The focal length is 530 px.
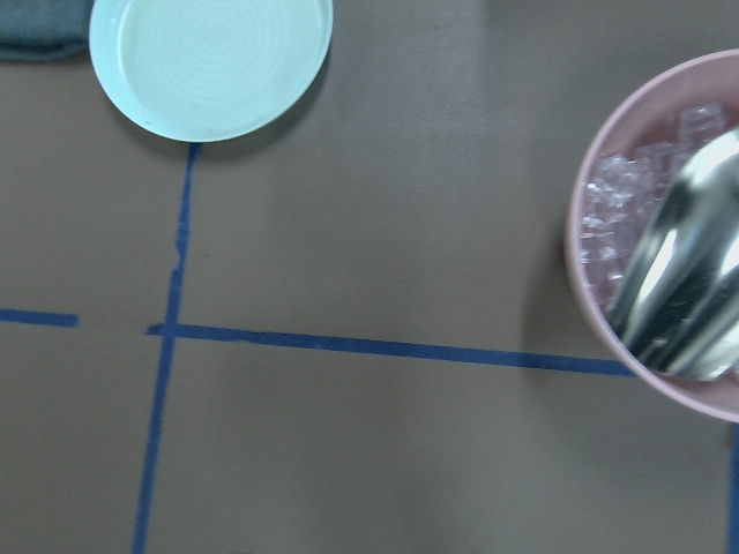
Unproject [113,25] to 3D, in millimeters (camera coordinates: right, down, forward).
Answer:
(-202, -196, 418)

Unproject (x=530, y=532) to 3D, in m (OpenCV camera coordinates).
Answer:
(0.108, 0.175, 0.361)

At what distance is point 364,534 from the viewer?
0.37 m

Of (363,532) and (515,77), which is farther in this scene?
(515,77)

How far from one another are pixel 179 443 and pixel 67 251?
17.1cm

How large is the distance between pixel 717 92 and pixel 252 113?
0.32 m

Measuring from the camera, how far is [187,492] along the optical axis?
15.04 inches

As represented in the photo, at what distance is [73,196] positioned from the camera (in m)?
0.41

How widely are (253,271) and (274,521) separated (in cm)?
17.8

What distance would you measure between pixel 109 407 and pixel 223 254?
14.1 cm

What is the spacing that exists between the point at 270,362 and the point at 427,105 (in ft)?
0.73

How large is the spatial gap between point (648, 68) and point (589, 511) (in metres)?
0.32

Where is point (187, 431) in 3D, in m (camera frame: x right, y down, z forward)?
(-0.133, 0.113, 0.387)

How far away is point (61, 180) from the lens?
1.362 ft

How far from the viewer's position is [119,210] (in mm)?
409

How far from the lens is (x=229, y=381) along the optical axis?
1.273 feet

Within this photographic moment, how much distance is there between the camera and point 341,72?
40.7 centimetres

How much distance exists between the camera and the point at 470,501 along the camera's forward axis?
367 mm

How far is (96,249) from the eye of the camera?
0.41 meters

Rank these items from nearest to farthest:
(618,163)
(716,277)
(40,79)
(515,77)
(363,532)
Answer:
1. (716,277)
2. (618,163)
3. (363,532)
4. (515,77)
5. (40,79)

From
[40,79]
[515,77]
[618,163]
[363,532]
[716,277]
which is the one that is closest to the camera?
[716,277]

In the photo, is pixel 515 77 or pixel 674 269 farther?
pixel 515 77

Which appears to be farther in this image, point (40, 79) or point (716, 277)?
point (40, 79)
